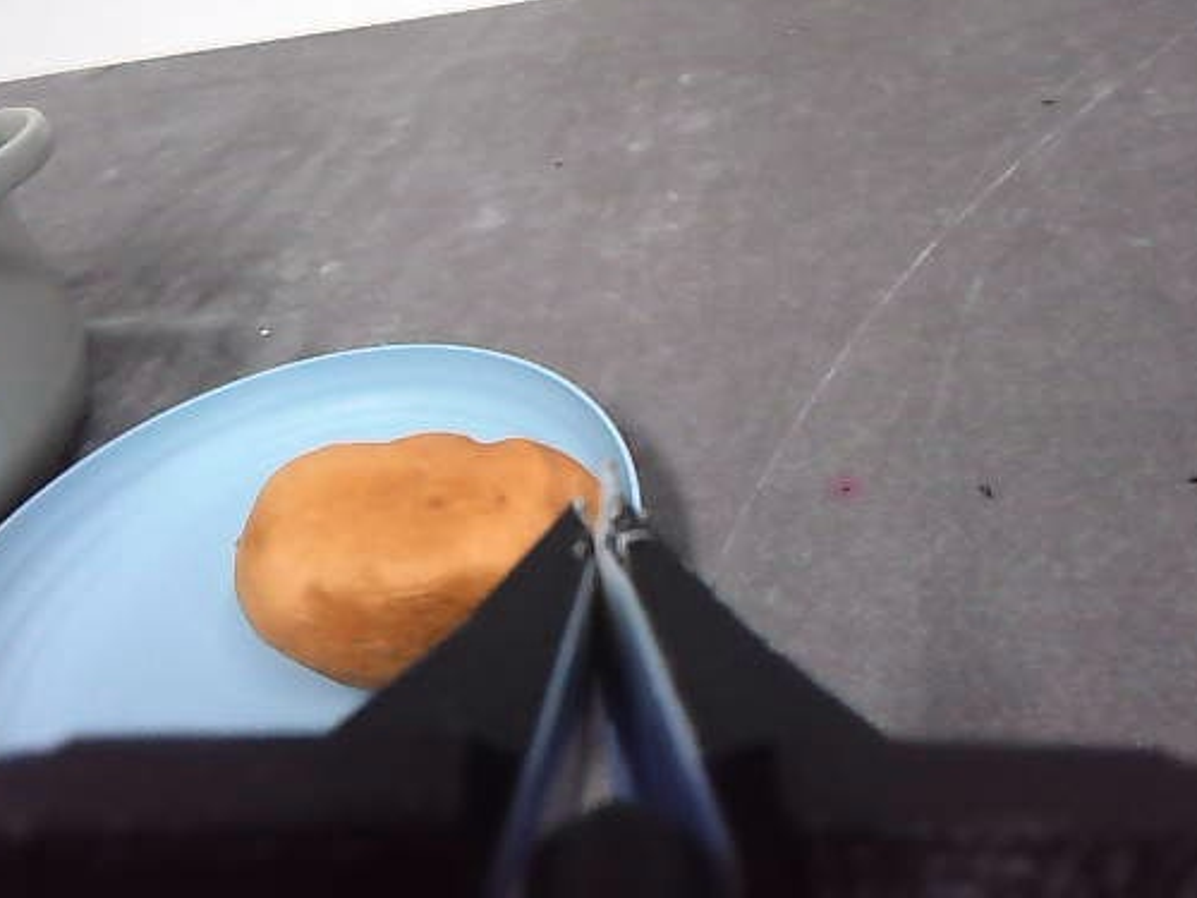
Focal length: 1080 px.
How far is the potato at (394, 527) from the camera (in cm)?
25.4
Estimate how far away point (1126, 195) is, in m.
0.40
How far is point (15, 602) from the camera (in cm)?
31.3
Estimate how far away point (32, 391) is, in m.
0.35
